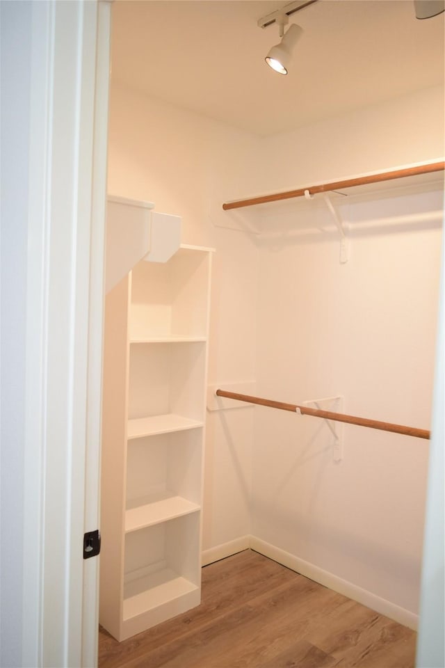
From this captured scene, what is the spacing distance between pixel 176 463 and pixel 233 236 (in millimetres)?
1387

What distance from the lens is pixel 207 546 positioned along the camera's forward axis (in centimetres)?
313

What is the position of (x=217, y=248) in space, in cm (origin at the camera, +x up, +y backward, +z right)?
(51, -311, -3)

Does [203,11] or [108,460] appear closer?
[203,11]

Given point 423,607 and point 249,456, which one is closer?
point 423,607

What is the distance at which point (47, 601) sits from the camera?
3.48ft

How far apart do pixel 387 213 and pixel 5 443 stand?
84.7 inches

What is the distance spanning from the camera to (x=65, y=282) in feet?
3.44

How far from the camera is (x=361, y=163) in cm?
278

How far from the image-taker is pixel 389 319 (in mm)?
2645

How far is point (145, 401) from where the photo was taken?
282 cm

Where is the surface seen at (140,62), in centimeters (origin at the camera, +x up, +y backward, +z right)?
(120, -232, -36)

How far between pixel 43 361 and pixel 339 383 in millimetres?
2089

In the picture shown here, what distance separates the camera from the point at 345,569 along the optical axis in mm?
2818

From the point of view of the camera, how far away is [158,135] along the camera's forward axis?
2.79m

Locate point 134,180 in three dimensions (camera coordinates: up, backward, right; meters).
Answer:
(0.80, -2.71, -0.46)

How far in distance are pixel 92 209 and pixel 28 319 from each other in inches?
10.4

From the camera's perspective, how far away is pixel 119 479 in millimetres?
2379

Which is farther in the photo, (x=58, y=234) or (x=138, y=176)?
(x=138, y=176)

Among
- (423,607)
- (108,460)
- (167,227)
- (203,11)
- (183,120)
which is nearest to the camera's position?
(423,607)

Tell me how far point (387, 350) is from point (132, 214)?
1.77 metres

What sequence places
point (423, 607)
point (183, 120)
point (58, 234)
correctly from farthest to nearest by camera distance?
point (183, 120), point (58, 234), point (423, 607)

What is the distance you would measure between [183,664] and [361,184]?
88.3 inches
